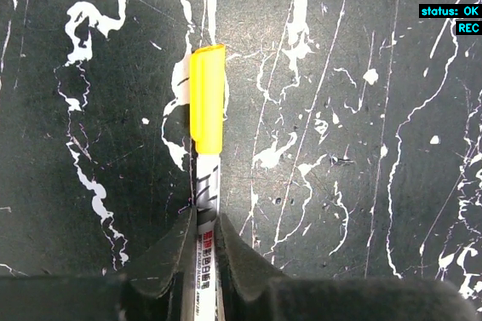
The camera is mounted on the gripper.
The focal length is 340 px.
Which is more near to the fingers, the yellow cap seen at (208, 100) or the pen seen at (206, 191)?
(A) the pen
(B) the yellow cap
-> A
